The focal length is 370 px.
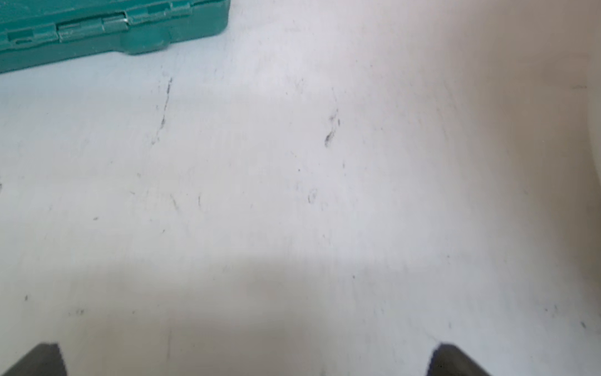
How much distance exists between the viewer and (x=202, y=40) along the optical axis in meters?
0.229

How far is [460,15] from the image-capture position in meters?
0.272

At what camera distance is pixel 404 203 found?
0.626ft

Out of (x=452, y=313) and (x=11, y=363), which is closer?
(x=11, y=363)

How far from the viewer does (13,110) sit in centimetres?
18.5

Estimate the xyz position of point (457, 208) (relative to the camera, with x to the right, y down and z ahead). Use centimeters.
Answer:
(7.4, 0.8, 19.4)

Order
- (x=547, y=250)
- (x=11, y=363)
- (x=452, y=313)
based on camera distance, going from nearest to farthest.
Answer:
(x=11, y=363) < (x=452, y=313) < (x=547, y=250)

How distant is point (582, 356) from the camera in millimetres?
168

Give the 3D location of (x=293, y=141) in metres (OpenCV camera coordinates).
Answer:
(-0.005, -0.024, 0.200)

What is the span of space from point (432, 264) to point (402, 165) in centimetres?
4.9

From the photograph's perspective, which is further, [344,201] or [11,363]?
[344,201]

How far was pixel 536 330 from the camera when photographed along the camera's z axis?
0.558ft

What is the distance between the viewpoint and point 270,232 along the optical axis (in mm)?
173

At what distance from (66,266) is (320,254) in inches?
4.37

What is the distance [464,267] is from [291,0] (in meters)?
0.195

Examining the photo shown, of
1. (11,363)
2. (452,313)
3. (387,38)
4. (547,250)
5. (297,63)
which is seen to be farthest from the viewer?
(387,38)

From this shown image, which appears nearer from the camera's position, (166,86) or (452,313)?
(452,313)

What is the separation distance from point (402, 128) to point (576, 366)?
0.117 m

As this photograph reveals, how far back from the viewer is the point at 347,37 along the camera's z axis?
0.247 m

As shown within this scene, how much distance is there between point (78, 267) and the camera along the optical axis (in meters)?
0.152

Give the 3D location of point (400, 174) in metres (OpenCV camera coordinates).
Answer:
(0.049, -0.007, 0.199)

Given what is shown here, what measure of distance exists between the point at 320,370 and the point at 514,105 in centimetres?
18.1

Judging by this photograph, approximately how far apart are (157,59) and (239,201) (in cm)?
10.8
